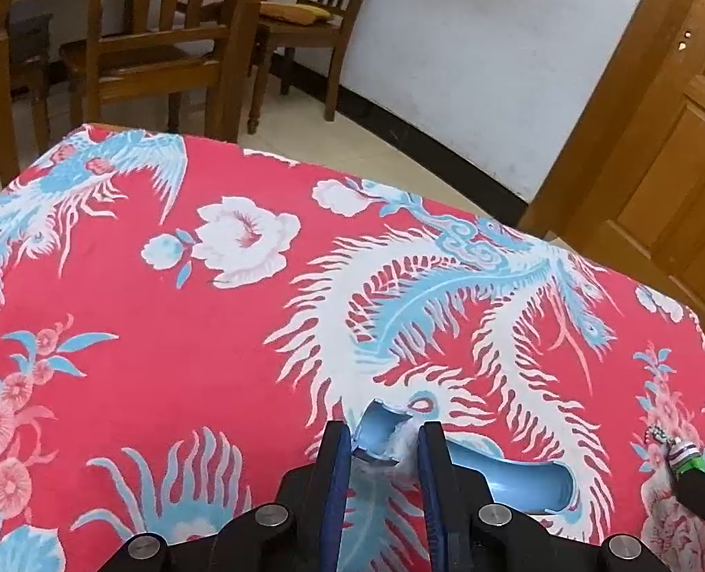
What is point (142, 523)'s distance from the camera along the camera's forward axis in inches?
4.35

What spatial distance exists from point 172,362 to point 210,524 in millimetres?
67

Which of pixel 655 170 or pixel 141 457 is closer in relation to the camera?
pixel 141 457

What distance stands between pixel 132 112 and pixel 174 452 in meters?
1.802

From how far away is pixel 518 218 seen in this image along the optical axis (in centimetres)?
139.7

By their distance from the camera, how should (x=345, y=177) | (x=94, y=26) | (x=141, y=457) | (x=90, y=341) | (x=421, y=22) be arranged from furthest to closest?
(x=421, y=22), (x=94, y=26), (x=345, y=177), (x=90, y=341), (x=141, y=457)

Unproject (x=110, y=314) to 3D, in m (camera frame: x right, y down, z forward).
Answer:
(-0.107, 0.010, 0.165)

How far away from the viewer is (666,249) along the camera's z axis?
1.179 meters

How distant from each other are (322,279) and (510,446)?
0.120m

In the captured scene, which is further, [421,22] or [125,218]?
[421,22]

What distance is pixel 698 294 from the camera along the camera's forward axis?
1.123m

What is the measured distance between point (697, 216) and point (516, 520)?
4.986 feet

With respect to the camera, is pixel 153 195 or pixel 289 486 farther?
pixel 153 195

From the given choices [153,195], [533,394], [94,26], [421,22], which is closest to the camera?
[533,394]

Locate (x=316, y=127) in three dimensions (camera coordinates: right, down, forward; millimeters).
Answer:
(-155, -651, 1657)

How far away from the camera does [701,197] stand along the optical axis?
1.030 meters

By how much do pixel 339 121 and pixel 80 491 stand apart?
1.814 metres

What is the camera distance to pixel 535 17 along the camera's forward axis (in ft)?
3.510

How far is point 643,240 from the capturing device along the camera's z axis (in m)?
1.239

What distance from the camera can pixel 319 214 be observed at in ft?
0.828

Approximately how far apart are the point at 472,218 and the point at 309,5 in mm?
1715

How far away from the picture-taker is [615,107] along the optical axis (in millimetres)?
1024

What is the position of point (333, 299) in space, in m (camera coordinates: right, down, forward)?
(-0.009, 0.007, 0.205)
